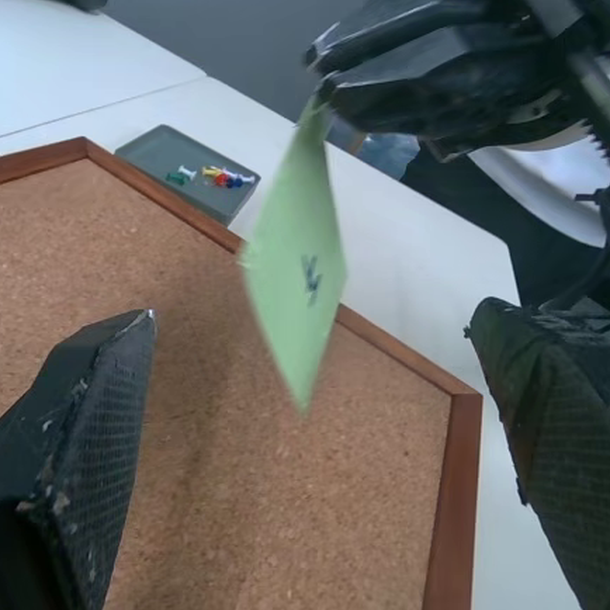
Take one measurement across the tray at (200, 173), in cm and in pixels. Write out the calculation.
Physical size: about 9.5 cm
Opposite edges: (140, 135), (244, 202)
Size in pixels = sqrt((244 - 140)^2 + (202 - 135)^2) = 124 px
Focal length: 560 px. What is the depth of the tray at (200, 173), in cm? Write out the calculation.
Distance from the camera = focal length * physical size / size in pixels = 560 * 9.5 / 124 = 42.9 cm
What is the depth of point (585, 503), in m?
0.068
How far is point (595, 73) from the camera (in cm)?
12.9
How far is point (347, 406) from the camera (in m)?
0.265
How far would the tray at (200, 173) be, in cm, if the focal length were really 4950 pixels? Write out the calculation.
Distance from the camera = focal length * physical size / size in pixels = 4950 * 9.5 / 124 = 379.2 cm
